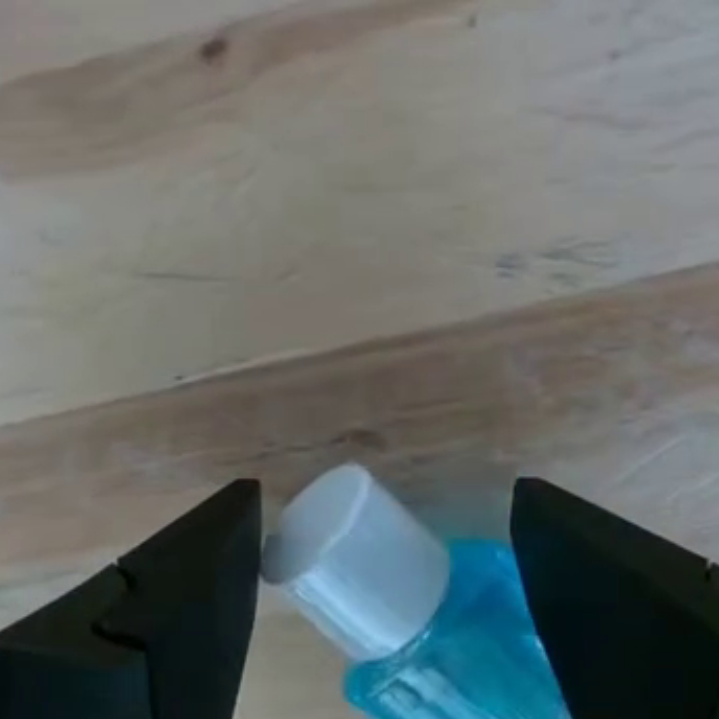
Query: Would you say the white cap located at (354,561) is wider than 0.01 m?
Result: Yep
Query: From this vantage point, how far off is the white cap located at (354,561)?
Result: Roughly 0.099 m.
